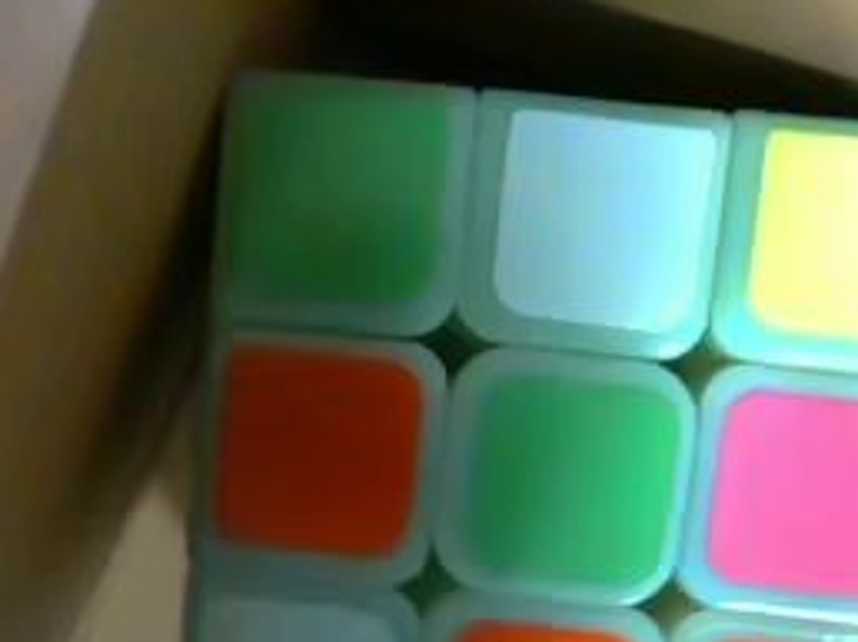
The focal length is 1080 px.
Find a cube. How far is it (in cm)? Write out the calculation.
Location: (593, 171)
Endpoints: (473, 213), (715, 239)
Size in pixels = sqrt((715 - 473)**2 + (239 - 213)**2) = 243 px
Real size ~ 1.8 cm
Depth = focal length * real size / size in pixels = 1080 * 1.8 / 243 = 8.0 cm
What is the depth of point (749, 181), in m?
0.08
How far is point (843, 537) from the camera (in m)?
0.08
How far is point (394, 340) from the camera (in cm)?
8.2
